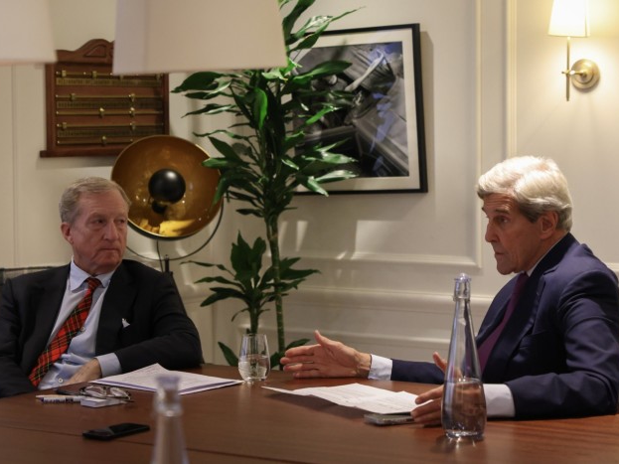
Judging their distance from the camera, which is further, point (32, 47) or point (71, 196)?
point (71, 196)

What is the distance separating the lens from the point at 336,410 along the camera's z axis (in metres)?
2.54

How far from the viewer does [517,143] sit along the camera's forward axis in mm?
4751

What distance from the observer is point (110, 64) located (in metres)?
4.82

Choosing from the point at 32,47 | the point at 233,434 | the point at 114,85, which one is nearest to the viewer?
the point at 32,47

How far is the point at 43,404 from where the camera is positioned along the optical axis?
8.83 ft

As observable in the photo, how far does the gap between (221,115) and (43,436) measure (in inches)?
128

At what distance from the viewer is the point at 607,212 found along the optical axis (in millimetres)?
4603

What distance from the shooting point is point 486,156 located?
4.83 metres

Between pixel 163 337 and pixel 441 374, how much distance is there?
0.89 m

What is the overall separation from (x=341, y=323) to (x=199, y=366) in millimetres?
2023

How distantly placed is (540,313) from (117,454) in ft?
3.83

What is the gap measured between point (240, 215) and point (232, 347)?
690 millimetres

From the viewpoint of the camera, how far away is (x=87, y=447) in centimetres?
224

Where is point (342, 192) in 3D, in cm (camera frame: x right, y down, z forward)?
(16, -19, 521)

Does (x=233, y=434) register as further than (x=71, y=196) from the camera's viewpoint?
No

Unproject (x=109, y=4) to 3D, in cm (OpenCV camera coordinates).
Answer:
(-89, -102, 484)

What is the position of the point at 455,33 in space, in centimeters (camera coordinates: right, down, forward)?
(66, -89, 489)

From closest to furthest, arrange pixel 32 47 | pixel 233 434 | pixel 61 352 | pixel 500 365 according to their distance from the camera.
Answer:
1. pixel 32 47
2. pixel 233 434
3. pixel 500 365
4. pixel 61 352

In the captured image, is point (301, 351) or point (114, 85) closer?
point (301, 351)

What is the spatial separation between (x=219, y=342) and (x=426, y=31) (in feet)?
5.81

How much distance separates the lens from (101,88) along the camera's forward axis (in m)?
4.79

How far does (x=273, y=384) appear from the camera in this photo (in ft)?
9.53
